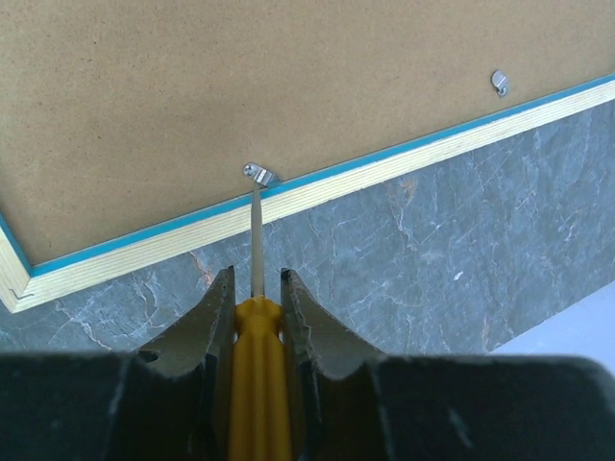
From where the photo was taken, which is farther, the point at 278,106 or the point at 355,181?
the point at 355,181

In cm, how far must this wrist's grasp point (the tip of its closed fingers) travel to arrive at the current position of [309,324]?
5.8

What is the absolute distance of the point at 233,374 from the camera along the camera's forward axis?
0.095m

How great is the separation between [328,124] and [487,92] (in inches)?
4.59

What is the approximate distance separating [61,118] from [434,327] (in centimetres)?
35.2

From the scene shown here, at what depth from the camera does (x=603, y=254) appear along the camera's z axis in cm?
50.9

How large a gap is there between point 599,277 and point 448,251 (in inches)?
11.77

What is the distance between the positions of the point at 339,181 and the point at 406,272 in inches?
5.29

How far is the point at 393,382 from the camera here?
3.3 centimetres

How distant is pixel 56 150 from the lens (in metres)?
0.164

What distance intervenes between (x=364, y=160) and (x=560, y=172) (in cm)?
23.0

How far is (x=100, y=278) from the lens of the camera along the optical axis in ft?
0.621

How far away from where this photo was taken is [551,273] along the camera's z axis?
467mm

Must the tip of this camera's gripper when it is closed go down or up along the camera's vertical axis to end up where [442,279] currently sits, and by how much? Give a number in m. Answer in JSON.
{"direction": "down", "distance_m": 0.024}

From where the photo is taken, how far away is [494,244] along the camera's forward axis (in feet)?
1.255

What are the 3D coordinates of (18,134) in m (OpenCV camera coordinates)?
(-0.115, -0.038, 0.154)

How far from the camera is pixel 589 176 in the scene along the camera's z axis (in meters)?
0.406

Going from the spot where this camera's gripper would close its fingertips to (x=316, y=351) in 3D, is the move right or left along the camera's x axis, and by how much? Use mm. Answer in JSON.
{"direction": "right", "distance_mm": 19}

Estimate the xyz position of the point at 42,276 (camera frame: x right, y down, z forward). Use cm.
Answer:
(-11.8, 2.0, 17.3)

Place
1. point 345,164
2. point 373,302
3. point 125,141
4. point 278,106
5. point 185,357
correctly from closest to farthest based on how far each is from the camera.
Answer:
point 185,357 < point 125,141 < point 278,106 < point 345,164 < point 373,302

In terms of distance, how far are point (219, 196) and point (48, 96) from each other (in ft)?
0.291

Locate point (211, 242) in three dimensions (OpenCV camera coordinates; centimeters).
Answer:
(-5.0, 0.6, 21.4)

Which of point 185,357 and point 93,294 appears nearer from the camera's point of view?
point 185,357

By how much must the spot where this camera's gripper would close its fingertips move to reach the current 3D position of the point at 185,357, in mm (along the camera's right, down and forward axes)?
(-4, 5, -77)

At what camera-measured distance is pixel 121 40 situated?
0.525ft

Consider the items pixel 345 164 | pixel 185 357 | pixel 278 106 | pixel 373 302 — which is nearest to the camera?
pixel 185 357

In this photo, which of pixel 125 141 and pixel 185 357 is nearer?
pixel 185 357
